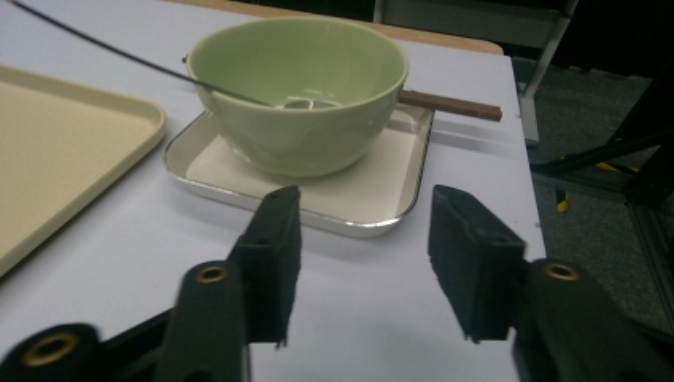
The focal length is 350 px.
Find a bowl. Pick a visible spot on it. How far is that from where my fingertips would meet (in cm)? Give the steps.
Where the fingertips would meet: at (363, 211), depth ~ 11.2 cm
Bowl: at (282, 59), depth ~ 24.2 cm
Ahead = object depth - fingertip depth = 24.2 - 11.2 = 13.0 cm
Right of the fingertips ~ -4.7 cm
Down from the fingertips ~ -9.8 cm
Straight-line distance = sqrt(ahead**2 + right**2 + down**2) = sqrt(13.0**2 + (-4.7)**2 + (-9.8)**2) = 16.9 cm
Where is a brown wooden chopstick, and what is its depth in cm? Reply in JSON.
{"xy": [466, 107], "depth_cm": 24.2}
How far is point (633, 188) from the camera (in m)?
1.18
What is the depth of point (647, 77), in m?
1.84
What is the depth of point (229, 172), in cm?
21.8
